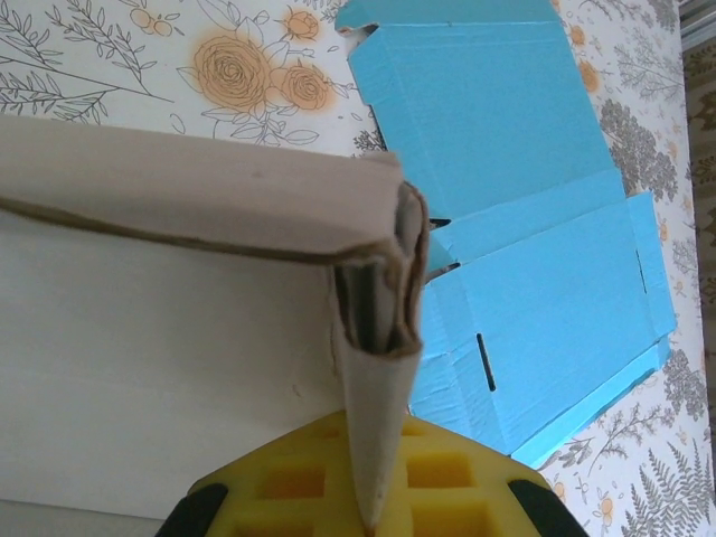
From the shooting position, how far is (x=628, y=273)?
1.178ft

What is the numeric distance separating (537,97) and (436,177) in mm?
130

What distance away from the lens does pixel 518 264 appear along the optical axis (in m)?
0.293

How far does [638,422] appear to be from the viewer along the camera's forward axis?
14.41 inches

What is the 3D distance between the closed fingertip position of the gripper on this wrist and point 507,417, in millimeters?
220

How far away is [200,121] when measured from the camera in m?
0.222

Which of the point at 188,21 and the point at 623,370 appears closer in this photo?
the point at 188,21

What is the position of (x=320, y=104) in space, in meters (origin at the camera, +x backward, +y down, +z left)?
(-0.256, -0.096, 0.024)

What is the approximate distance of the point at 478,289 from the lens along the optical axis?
0.274 m

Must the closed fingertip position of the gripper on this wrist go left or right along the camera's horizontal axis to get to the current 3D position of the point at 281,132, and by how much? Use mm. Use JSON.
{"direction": "left", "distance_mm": 46}

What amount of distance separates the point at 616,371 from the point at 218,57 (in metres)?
0.361

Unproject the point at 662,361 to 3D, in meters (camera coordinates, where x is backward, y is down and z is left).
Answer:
(-0.390, 0.085, -0.272)

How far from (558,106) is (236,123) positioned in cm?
25.2

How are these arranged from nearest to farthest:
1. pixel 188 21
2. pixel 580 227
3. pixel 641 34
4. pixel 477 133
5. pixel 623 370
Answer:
pixel 188 21
pixel 477 133
pixel 580 227
pixel 623 370
pixel 641 34

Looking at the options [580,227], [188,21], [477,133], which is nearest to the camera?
[188,21]

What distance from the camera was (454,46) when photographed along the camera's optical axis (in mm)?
299

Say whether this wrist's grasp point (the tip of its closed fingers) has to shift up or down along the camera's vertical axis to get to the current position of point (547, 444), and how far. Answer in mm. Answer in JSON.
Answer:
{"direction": "down", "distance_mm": 88}

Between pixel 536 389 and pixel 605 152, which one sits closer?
pixel 536 389

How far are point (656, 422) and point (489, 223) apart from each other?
0.849 ft

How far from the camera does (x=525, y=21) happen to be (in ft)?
1.121

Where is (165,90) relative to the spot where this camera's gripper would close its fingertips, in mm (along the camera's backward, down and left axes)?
(-122, -124, 99)

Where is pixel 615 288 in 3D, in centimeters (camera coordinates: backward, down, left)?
(-34.9, 1.6, -20.5)

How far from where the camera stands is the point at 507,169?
300 mm

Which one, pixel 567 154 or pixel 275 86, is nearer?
pixel 275 86

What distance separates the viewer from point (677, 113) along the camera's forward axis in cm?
46.8

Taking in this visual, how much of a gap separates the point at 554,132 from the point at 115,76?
0.293 metres

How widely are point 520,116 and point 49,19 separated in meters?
0.285
